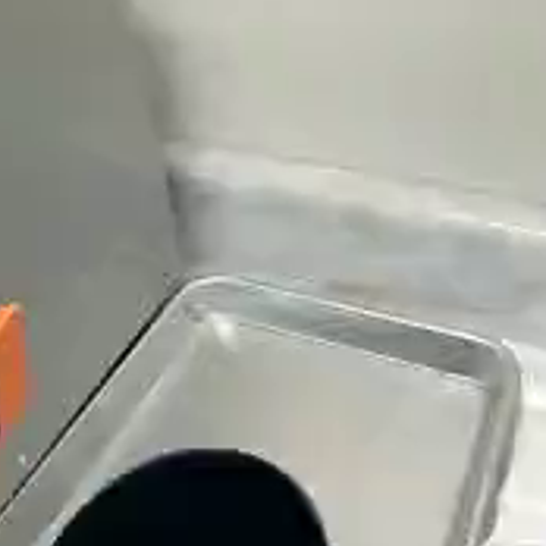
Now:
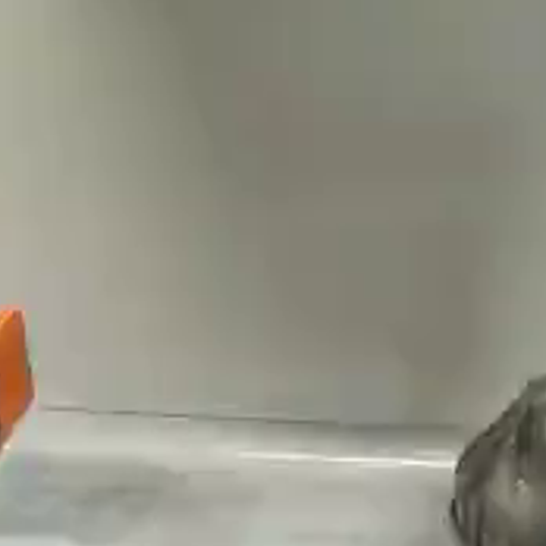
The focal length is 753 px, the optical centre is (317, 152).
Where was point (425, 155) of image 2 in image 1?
out of view
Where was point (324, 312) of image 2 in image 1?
out of view
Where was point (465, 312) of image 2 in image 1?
out of view
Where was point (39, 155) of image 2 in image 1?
out of view
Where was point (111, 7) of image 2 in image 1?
out of view
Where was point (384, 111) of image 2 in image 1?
out of view
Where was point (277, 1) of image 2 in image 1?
out of view
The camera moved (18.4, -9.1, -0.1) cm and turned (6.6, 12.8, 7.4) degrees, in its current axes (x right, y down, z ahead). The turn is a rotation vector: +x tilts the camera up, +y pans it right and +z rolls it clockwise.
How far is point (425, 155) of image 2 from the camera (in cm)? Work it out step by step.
Same point in image 1: out of view, so can't triangulate
Depth by eye: about 36.6 cm
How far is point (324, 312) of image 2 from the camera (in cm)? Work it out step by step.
Same point in image 1: out of view, so can't triangulate
Depth by eye: about 41.9 cm
